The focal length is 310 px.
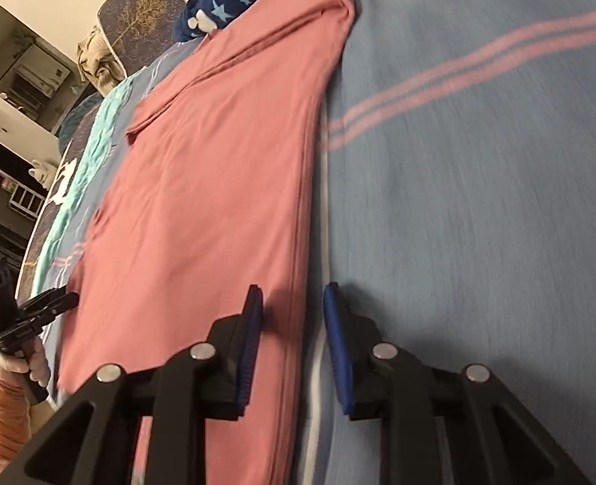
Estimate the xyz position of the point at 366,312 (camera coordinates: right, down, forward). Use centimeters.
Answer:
(2.5, 2.6, 11.2)

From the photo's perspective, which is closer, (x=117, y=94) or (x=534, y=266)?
(x=534, y=266)

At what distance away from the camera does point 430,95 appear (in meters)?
0.129

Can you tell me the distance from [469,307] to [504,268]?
0.018 m

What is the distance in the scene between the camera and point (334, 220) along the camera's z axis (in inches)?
5.38

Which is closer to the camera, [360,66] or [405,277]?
[405,277]

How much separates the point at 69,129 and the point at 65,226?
0.812 metres

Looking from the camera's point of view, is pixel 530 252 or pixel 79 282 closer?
pixel 530 252

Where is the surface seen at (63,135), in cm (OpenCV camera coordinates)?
(-109.1, -46.7, 108.1)

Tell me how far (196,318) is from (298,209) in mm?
75

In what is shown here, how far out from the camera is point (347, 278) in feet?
0.401

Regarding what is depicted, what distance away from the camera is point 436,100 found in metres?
0.126

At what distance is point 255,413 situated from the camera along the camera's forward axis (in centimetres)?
11.0

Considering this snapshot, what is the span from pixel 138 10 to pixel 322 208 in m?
1.433

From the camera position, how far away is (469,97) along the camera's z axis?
11.5cm

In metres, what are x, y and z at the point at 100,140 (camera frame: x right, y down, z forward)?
(-0.570, -0.280, 0.732)

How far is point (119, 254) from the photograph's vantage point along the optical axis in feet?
0.866

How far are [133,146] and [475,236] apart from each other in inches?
17.70

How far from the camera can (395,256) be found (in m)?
0.113

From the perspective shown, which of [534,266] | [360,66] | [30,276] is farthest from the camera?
[30,276]

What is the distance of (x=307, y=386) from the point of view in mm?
110

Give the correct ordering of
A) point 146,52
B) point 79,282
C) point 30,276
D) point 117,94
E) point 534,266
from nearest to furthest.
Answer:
point 534,266
point 79,282
point 30,276
point 117,94
point 146,52

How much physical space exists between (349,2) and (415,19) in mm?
82
